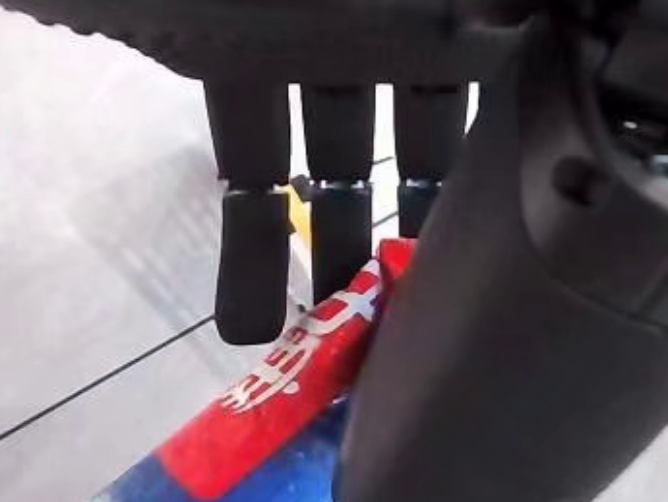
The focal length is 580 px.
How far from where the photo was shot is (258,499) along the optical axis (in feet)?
0.317

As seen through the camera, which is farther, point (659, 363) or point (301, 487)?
point (301, 487)

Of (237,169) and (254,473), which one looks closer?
(254,473)

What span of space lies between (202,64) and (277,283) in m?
0.075

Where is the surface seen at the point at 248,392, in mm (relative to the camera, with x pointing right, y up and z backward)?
(-14, -24, -102)

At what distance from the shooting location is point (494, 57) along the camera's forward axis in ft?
0.269

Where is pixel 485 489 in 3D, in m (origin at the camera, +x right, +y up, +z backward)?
(0.019, -0.030, -0.073)

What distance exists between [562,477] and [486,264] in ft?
0.100

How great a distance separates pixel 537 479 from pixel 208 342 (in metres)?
0.665

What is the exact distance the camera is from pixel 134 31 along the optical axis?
2.80 inches

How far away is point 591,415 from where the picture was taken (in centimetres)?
6.3

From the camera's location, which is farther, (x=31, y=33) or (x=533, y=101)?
(x=31, y=33)

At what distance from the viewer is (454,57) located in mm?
86

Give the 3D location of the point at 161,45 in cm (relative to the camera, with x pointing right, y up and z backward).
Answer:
(-2.4, 2.9, -8.6)

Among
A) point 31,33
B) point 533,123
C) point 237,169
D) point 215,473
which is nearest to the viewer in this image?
point 533,123

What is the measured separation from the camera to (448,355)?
6.6 centimetres

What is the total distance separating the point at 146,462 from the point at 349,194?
0.067 metres

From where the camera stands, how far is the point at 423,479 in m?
0.076

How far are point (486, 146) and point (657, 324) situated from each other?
24 millimetres

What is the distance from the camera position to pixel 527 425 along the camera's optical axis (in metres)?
0.065

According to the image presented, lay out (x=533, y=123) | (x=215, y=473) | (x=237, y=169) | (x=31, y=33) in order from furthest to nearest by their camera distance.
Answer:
(x=31, y=33) > (x=237, y=169) > (x=215, y=473) > (x=533, y=123)

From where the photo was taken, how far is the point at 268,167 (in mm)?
146
